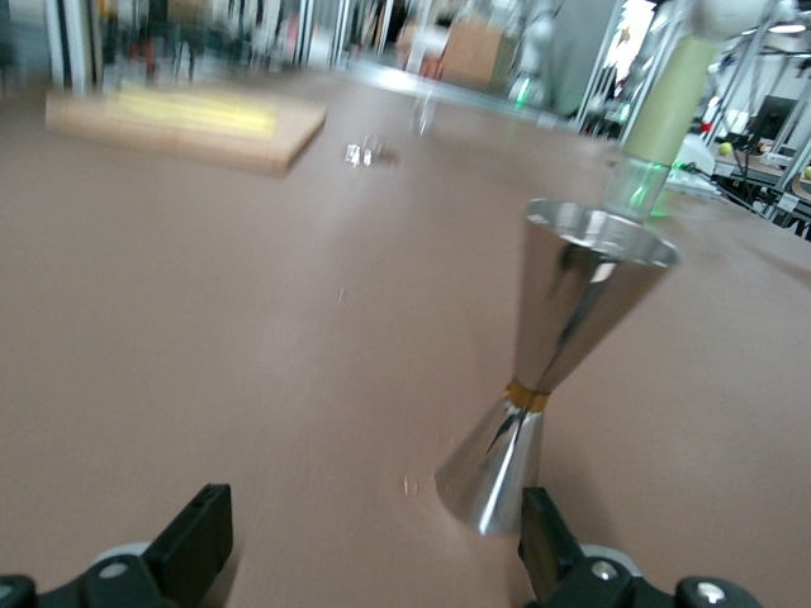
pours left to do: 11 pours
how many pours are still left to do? there are 11 pours left to do.
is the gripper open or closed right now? the gripper is open.
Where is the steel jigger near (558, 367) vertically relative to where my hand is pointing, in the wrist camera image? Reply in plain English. Relative to where the jaws point in the wrist view, the steel jigger near (558, 367) is 4.5 centimeters up.
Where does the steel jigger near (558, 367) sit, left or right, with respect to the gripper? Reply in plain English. Horizontally, the steel jigger near (558, 367) is offset from the gripper to the right.
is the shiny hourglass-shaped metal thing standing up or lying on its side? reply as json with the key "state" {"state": "standing up"}
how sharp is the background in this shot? blurry and out of focus
